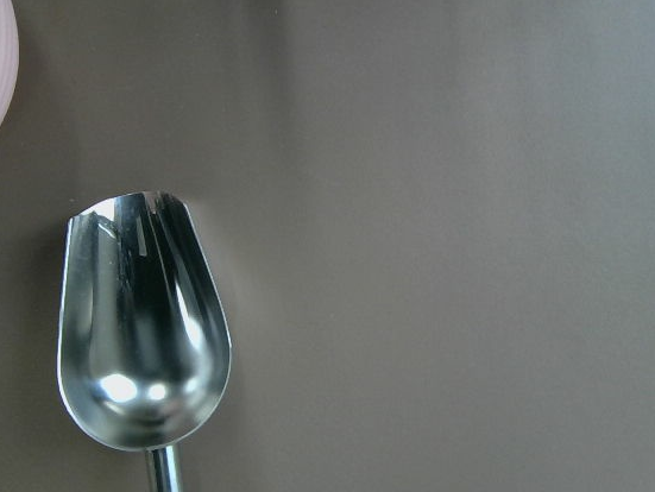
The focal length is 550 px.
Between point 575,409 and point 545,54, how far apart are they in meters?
0.235

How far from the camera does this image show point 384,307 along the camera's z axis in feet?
1.170

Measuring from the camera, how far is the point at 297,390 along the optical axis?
1.174 feet

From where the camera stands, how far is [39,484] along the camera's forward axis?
35.5 centimetres

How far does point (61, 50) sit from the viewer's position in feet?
1.110

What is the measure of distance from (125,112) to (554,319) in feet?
1.003

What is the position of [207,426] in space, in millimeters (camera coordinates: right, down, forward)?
(-77, 116, 357)

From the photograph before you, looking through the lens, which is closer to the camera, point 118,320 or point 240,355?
point 118,320

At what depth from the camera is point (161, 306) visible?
0.330 m

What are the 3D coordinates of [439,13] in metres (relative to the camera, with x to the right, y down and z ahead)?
(0.071, -0.148, 0.345)

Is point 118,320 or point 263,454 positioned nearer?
point 118,320

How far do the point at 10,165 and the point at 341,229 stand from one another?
209mm

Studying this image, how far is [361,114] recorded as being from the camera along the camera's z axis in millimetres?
348

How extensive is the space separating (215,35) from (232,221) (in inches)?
4.60

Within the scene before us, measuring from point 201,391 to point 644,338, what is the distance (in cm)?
28.9

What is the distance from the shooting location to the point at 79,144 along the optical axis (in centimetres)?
34.3

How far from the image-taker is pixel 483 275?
1.173ft

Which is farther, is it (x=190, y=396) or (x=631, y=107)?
(x=631, y=107)

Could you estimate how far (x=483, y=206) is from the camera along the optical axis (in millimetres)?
355

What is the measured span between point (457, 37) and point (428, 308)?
17.5 centimetres

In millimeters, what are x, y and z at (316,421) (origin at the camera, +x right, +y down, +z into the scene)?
(-7, 114, 360)
